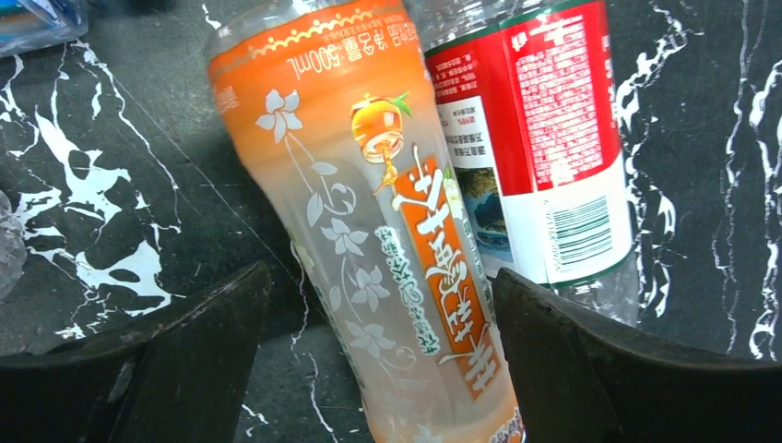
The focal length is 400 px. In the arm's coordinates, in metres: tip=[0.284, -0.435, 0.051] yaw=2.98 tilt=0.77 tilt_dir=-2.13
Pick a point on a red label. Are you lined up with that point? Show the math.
Red label: pixel (533, 65)
Going straight down, the gripper lands at: (378, 275)
Offset right in the image ≈ 0.039 m
Offset up in the image ≈ 0.071 m
Image right, in the arm's axes = (cos(yaw), sin(yaw)) = (cos(2.98), sin(2.98)) = (-0.987, 0.161)
Image up, in the arm's axes = (-sin(yaw), cos(yaw)) = (-0.161, -0.987)
Move = offset right × image right + offset up × image up = 0.039 × (-0.987, 0.161) + 0.071 × (-0.161, -0.987) = (-0.050, -0.064) m
Goal = tip + move = (0.284, -0.435) + (-0.050, -0.064) = (0.234, -0.499) m
Length of the move = √((-0.050)² + (-0.064)²) = 0.081 m
Lined up (within 0.02 m)? 0.081 ≥ 0.02, so no
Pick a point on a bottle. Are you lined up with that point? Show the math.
Bottle: pixel (324, 91)
Going straight down, the gripper lands at: (378, 275)
Offset right in the image ≈ -0.026 m
Offset up in the image ≈ 0.060 m
Image right, in the arm's axes = (cos(yaw), sin(yaw)) = (cos(2.98), sin(2.98)) = (-0.987, 0.161)
Image up, in the arm's axes = (-sin(yaw), cos(yaw)) = (-0.161, -0.987)
Move = offset right × image right + offset up × image up = -0.026 × (-0.987, 0.161) + 0.060 × (-0.161, -0.987) = (0.016, -0.063) m
Goal = tip + move = (0.284, -0.435) + (0.016, -0.063) = (0.300, -0.498) m
Length of the move = √(0.016² + (-0.063)²) = 0.065 m
Lined up (within 0.02 m)? 0.065 ≥ 0.02, so no
